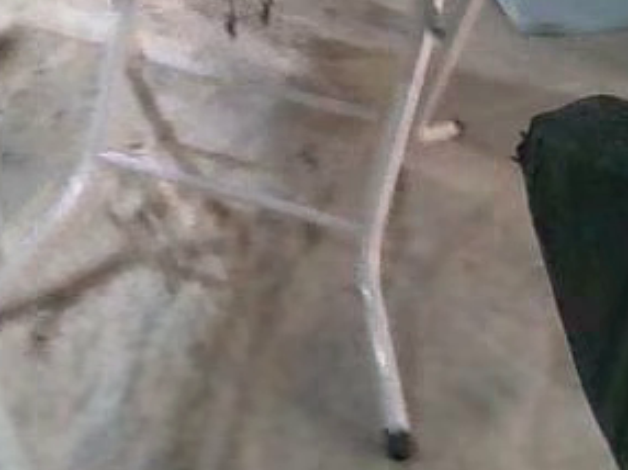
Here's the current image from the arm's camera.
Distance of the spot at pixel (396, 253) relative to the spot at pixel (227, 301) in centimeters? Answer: 24.1
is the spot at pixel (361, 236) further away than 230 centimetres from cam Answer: no
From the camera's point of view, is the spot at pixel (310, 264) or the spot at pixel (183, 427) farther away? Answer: spot at pixel (310, 264)
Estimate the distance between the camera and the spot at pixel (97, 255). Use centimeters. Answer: 110.7
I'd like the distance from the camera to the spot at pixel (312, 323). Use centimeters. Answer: 109.3
